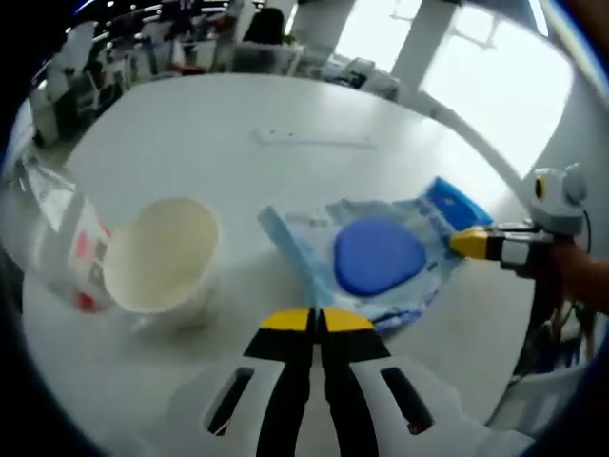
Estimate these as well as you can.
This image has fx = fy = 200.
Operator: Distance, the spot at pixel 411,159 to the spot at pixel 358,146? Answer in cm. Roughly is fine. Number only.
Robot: 16
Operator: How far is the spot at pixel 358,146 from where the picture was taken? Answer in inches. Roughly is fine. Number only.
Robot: 15
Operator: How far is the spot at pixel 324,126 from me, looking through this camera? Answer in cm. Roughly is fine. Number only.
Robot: 41
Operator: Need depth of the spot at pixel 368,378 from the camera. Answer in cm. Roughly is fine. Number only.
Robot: 5
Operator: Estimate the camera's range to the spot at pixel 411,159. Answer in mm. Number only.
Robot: 447
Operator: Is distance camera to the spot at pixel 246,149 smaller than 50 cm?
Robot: yes
